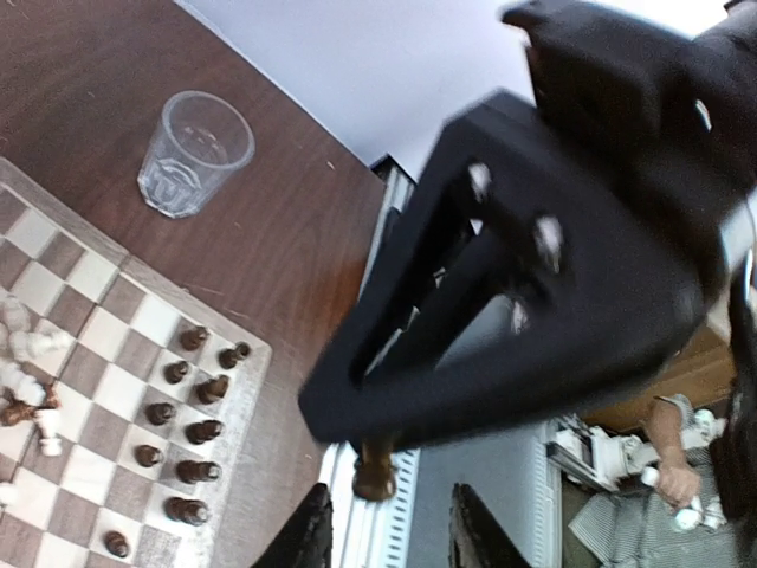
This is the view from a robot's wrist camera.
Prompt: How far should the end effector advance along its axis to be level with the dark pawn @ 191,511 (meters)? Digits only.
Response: 0.055

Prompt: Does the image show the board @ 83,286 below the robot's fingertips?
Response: no

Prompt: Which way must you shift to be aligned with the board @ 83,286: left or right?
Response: left

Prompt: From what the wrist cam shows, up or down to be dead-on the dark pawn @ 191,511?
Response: down

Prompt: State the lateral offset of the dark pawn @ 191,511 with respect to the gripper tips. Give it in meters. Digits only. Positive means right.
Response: -0.116

